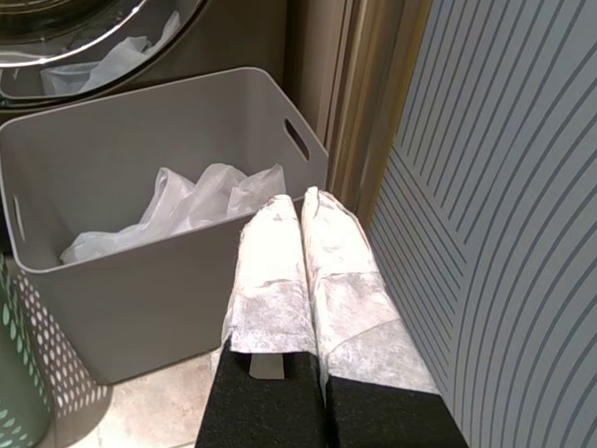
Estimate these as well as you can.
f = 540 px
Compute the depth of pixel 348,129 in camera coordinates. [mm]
It's roughly 307 millimetres from the lens.

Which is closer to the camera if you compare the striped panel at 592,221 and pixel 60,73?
The striped panel at 592,221, it seems.

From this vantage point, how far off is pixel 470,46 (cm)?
Roughly 30.7 centimetres.

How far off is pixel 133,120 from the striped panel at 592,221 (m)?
Looks like 0.573 metres.

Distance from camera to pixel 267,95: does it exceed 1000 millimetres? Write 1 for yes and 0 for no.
0

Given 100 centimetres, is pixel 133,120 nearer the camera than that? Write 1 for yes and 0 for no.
1

